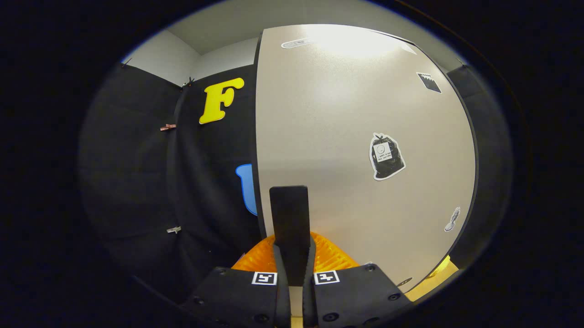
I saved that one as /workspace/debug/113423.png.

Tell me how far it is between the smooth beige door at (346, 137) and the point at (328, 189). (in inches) 2.8
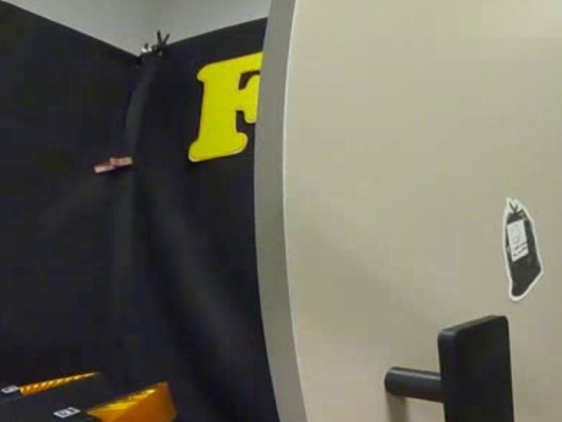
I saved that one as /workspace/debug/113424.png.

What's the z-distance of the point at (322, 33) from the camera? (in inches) 6.1
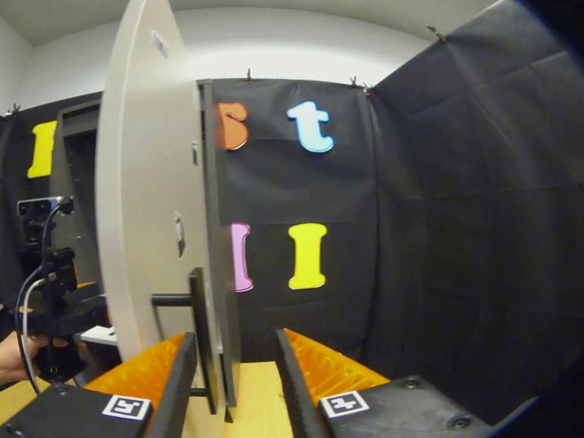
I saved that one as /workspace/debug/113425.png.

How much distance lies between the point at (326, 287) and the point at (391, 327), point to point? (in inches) 15.3
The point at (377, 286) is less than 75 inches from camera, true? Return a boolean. True
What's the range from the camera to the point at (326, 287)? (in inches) 45.8
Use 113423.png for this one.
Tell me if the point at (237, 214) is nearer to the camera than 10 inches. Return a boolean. False
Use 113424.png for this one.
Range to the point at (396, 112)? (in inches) 6.7
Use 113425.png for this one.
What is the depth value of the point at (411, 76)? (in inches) 32.0
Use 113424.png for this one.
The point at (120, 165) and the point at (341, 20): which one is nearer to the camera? point at (341, 20)
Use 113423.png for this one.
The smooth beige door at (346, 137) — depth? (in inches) 6.0
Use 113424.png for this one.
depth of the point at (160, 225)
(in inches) 38.9
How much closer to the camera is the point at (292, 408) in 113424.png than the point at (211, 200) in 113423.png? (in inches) 17.3
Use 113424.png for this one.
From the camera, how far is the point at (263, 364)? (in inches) 35.1
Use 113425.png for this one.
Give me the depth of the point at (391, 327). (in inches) 42.2
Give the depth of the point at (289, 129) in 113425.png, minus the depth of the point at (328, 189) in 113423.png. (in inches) 36.9
